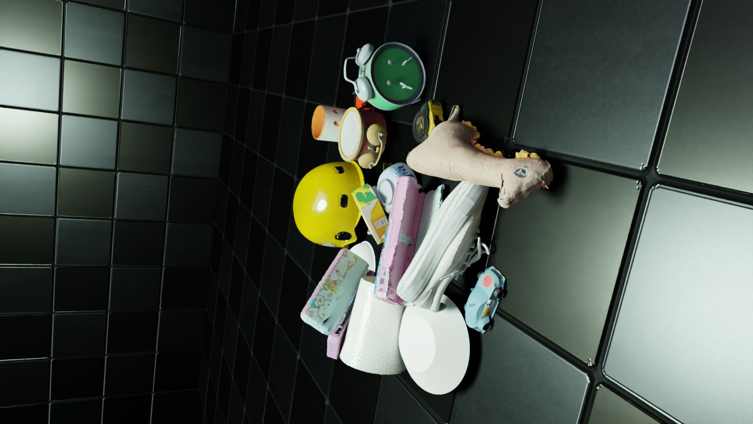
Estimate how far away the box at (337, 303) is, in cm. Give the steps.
Edges: (367, 261), (327, 356)
True span across the line of sight ≈ 21.3 cm
Span in the image = √((367 − 327)² + (356 − 261)²) = 103 px
Focal length ≈ 540 px
Depth = focal length × true span ÷ span in the image = 540 × 21.3 ÷ 103 = 111.7 cm
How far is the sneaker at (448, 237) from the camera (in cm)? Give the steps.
Edges: (483, 185), (420, 306)
True span across the line of sight ≈ 22.3 cm
Span in the image = √((483 − 420)² + (306 − 185)²) = 136 px
Depth = focal length × true span ÷ span in the image = 540 × 22.3 ÷ 136 = 88.5 cm
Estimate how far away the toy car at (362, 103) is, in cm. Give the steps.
Edges: (354, 96), (375, 108)
True span across the line of sight ≈ 5.6 cm
Span in the image = √((375 − 354)² + (108 − 96)²) = 24 px
Depth = focal length × true span ÷ span in the image = 540 × 5.6 ÷ 24 = 126.0 cm
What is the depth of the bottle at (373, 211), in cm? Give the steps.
Edges: (374, 185), (378, 228)
True span across the line of sight ≈ 9.5 cm
Span in the image = √((378 − 374)² + (228 − 185)²) = 43 px
Depth = focal length × true span ÷ span in the image = 540 × 9.5 ÷ 43 = 119.3 cm
